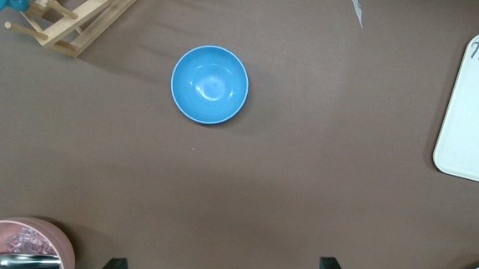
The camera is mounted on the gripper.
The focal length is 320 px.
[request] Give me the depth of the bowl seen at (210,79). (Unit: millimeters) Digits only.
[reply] 591
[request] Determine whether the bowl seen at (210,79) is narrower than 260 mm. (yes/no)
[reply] Yes.
